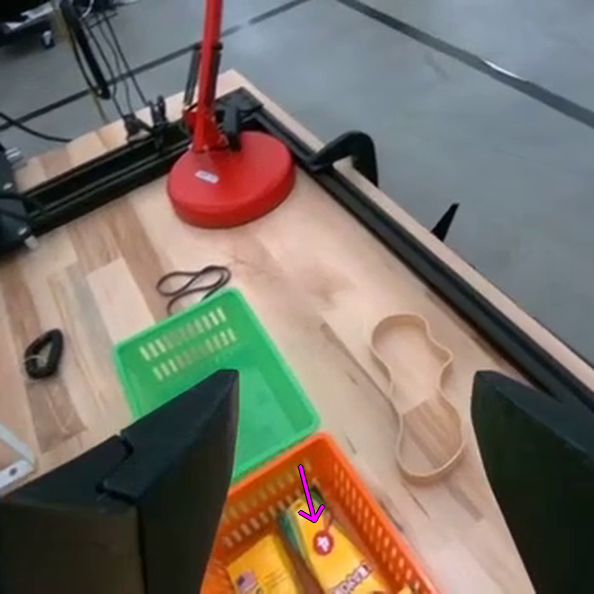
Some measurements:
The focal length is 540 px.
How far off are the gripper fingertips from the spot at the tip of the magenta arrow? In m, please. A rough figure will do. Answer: 0.27 m
